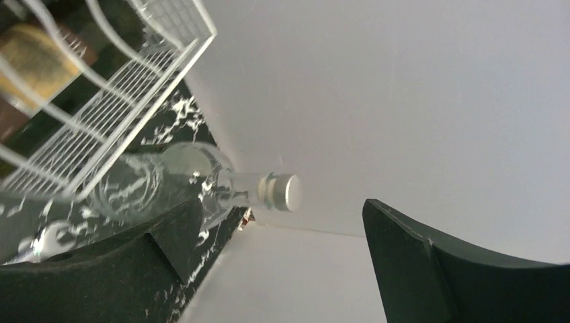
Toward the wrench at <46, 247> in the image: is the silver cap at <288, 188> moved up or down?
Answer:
Down.
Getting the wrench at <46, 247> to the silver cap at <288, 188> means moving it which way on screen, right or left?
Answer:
Right.
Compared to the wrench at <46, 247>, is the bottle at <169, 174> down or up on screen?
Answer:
Up.
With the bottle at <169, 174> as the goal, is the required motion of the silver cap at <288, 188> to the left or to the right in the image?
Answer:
Left.
